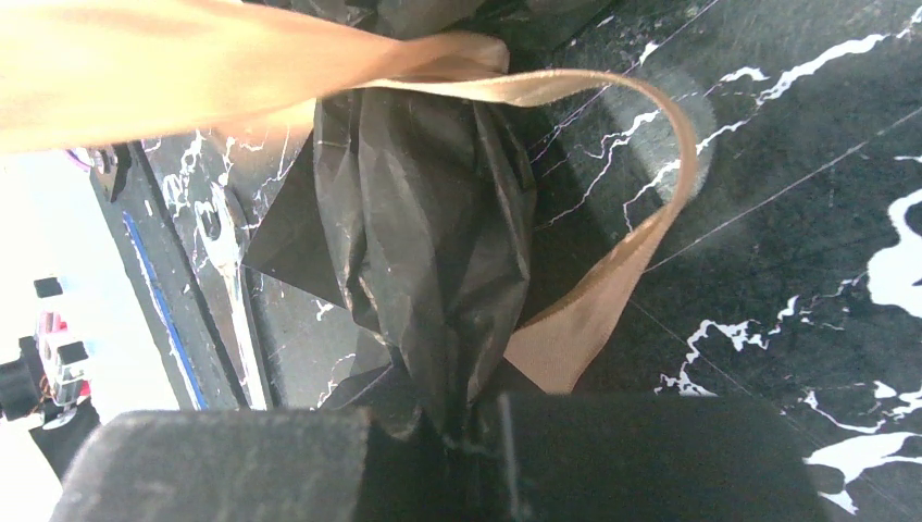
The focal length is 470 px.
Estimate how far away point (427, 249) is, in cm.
7.7
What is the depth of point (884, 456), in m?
0.090
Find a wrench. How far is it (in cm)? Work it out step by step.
Pixel: (225, 249)
Endpoints: (210, 188), (271, 399)
Span in pixels = sqrt((271 - 210)^2 + (399 - 188)^2) = 220 px
Physical span ≈ 12.6 cm
Depth = focal length * physical span / span in pixels = 470 * 12.6 / 220 = 26.9 cm
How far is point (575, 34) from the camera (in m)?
0.111
